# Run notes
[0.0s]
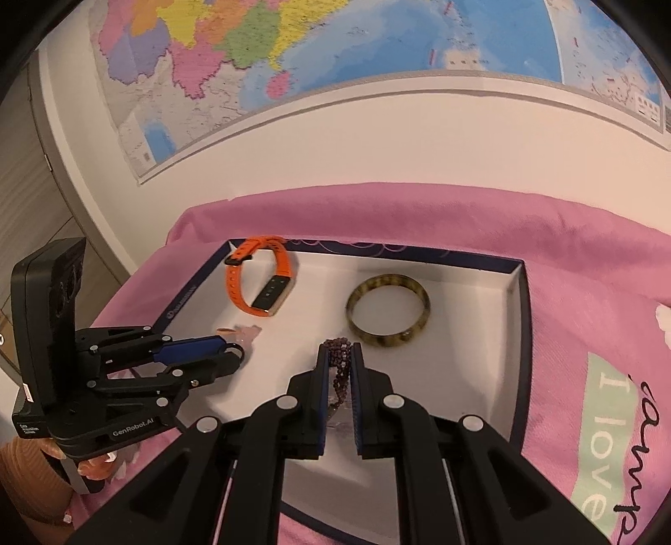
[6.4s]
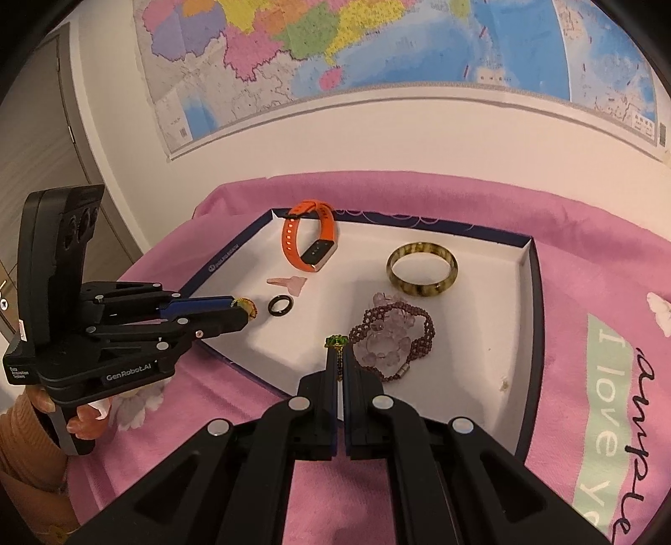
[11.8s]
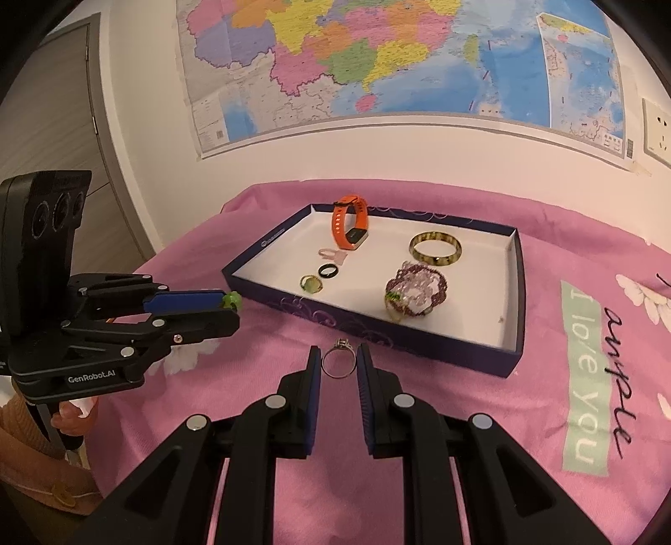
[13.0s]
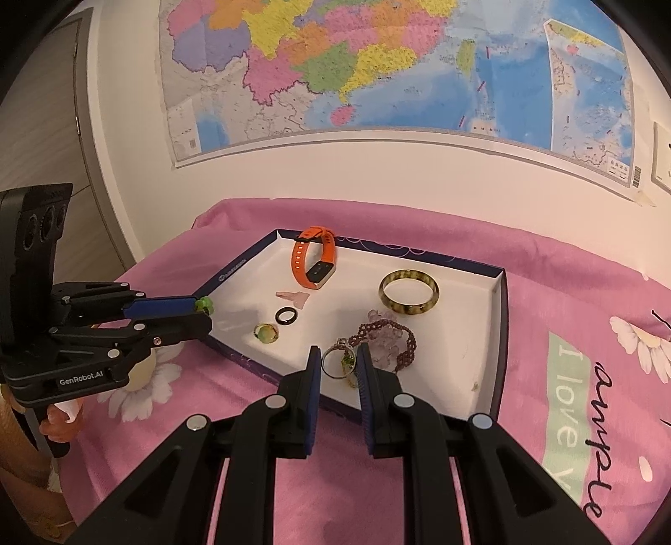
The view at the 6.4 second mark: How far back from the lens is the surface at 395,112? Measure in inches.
9.4 in.
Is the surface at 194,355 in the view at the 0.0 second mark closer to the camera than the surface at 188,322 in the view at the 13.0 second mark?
No.
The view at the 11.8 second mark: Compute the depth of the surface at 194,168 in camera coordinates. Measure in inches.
24.7 in.
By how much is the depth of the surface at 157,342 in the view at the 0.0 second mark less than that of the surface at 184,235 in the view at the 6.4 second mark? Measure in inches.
10.4 in.
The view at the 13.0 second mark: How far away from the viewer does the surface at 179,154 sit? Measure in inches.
19.8 in.
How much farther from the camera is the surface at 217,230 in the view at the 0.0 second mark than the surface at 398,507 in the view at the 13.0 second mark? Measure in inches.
11.2 in.
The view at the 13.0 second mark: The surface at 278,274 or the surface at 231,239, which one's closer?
The surface at 278,274.
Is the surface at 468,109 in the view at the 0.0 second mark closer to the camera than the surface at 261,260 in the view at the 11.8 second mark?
Yes.
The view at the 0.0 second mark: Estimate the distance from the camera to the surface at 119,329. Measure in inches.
6.2 in.
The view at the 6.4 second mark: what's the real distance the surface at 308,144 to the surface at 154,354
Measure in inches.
13.1 in.
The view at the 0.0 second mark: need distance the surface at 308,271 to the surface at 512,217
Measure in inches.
7.9 in.
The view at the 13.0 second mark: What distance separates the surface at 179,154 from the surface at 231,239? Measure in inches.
13.6 in.
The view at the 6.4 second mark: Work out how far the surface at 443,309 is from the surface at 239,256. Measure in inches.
8.8 in.
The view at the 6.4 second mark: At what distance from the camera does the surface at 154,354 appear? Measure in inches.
4.0 in.
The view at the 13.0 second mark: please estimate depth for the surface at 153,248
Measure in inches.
37.6 in.
